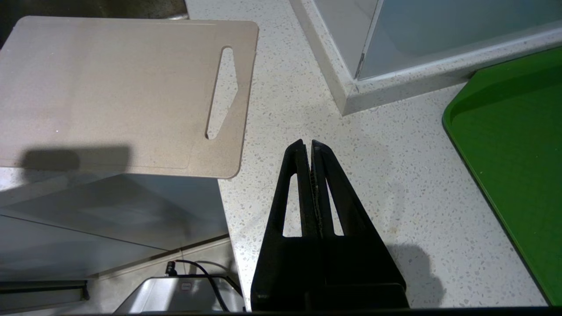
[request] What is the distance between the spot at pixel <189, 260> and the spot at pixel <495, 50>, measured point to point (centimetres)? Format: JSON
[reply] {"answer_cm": 118.0}
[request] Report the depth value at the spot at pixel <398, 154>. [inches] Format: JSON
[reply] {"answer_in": 13.6}
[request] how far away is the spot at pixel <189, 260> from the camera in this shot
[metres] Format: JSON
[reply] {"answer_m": 1.156}
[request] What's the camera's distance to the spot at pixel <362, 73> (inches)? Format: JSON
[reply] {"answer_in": 12.4}
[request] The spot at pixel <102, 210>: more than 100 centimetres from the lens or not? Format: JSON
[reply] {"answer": false}
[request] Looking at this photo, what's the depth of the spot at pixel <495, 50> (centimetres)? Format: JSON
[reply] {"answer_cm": 34.7}
